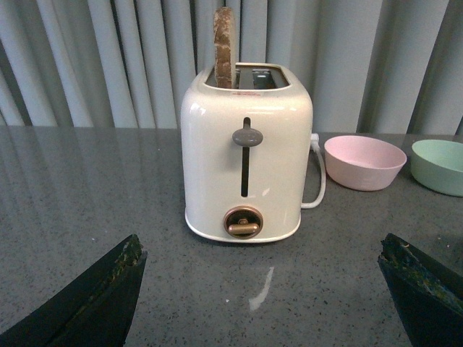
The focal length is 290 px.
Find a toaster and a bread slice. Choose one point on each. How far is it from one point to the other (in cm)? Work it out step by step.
Toaster: pixel (247, 133), depth ≈ 22.5 cm
Bread slice: pixel (224, 17), depth ≈ 28.9 cm
Difference across the image ≈ 12.8 cm
Depth difference = 28.9 − 22.5 = 6.4 cm
Straight-line distance = √(difference across the image² + depth difference²) = √(12.8² + 6.4²) = 14.3 cm
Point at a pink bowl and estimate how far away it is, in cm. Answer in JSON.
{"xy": [349, 155], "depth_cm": 48.9}
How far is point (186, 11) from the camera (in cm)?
51.7
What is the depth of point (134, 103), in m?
0.62
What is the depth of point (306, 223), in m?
0.35
